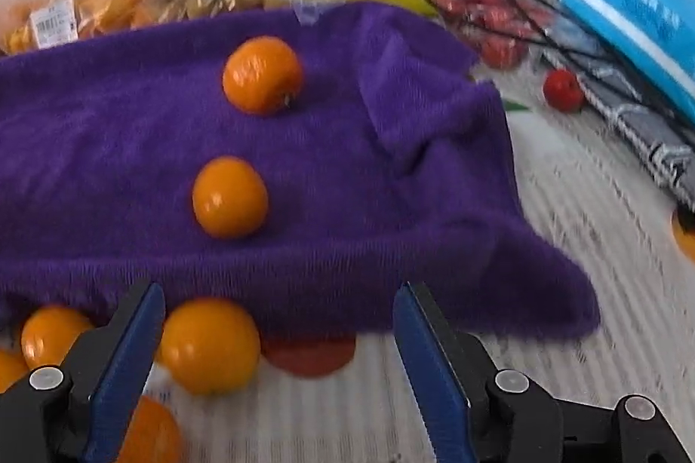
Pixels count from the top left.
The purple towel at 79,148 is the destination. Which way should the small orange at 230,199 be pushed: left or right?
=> left
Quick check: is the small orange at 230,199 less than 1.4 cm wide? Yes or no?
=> No.
